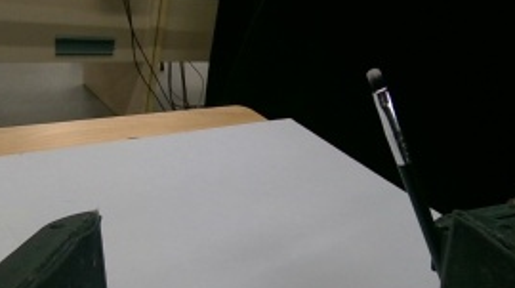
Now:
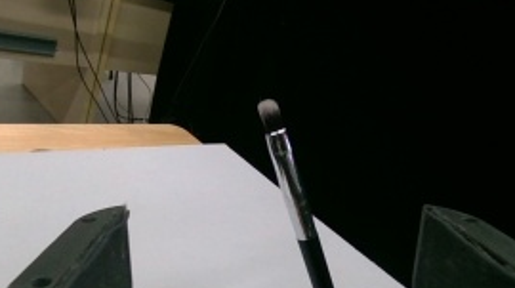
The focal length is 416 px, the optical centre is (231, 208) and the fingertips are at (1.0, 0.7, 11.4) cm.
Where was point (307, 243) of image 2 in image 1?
[406, 169]
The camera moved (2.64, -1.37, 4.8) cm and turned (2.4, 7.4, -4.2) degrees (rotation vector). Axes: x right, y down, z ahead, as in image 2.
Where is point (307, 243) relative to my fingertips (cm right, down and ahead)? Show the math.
Same point in image 1: (406, 169)
Lens distortion: small
Corrected for the turn = (406, 169) rotated by (-2.4, -7.4, 4.2) degrees = (347, 198)
Shift in y = 198 - 243 = -45 px
Pixels from centre = 198 - 208 = -10 px
Depth = (focal length × move down - pixels from centre × move ahead) / shift = (416 × (-1.37) - (-10) × 4.8) / (-45) = (-569.92 - (-48)) / (-45) = -521.92 / (-45) = 11.6 cm
Right of the camera = (x - centre x) × depth / focal length = (307 - 231) × 11.6 / 416 = 2.1 cm
Down from the camera = (y - centre y) × depth / focal length = (243 - 208) × 11.6 / 416 = 1.0 cm
Offset = (right, down, depth) - fingertips = (2.1, 1.0, 11.6) - (1.0, 0.7, 11.4) = (1.1, 0.3, 0.2) cm
Is that point where the fingertips would close? yes
